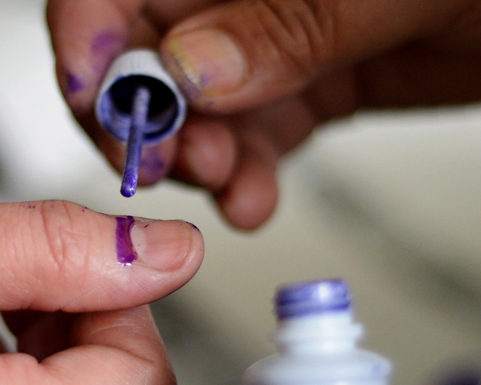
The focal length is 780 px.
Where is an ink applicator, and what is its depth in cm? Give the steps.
Position in the image: (138, 107)
Opposite edges: (131, 195), (142, 49)
Size in pixels = sqrt((142 - 131)^2 + (195 - 49)^2) = 146 px
Real size ≈ 3.0 cm
Depth = focal length * real size / size in pixels = 780 * 3.0 / 146 = 16.0 cm
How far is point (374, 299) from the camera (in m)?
0.213
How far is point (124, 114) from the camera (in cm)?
16.2
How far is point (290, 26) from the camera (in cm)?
15.2
